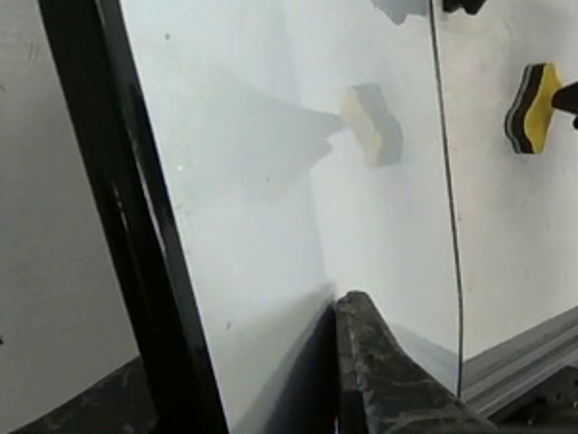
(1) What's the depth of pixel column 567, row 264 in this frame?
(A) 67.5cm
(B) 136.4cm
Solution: (A)
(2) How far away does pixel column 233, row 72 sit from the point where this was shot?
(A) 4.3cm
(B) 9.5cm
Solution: (B)
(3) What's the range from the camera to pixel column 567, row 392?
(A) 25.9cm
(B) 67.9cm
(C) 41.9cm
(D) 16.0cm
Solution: (B)
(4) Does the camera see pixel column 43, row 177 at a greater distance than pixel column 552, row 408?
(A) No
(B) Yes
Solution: (A)
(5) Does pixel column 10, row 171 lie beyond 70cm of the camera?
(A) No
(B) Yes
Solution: (A)
